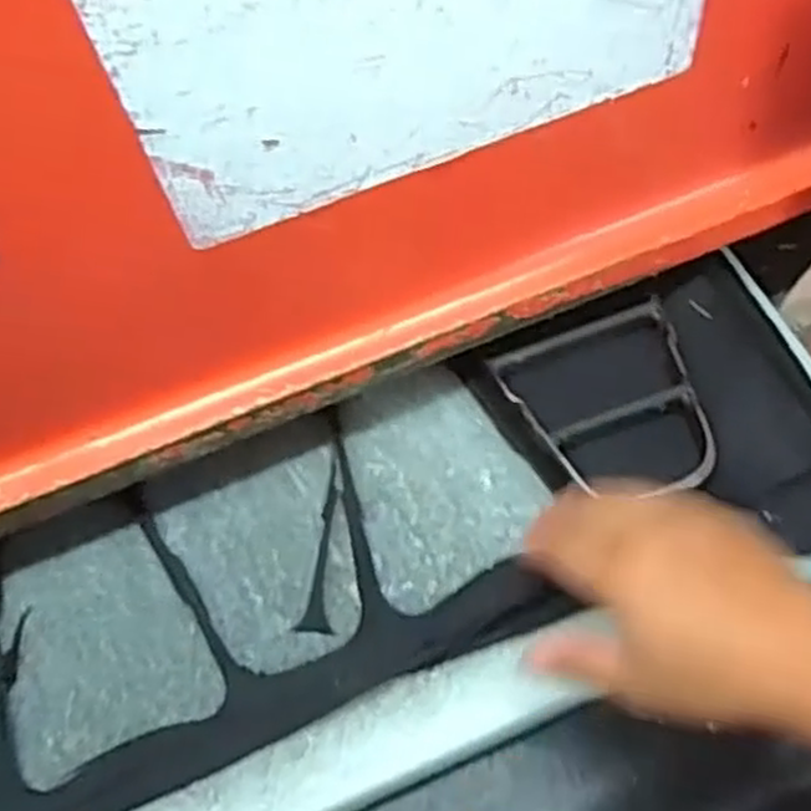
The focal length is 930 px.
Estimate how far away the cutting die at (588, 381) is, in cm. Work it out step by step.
Opposite edges: (625, 309), (692, 488)
Actual size: about 10.8 cm
Size in the image = sqrt((692 - 625)^2 + (488 - 309)^2) = 191 px
Distance from the camera = focal length * actual size / size in the image = 930 * 10.8 / 191 = 52.6 cm
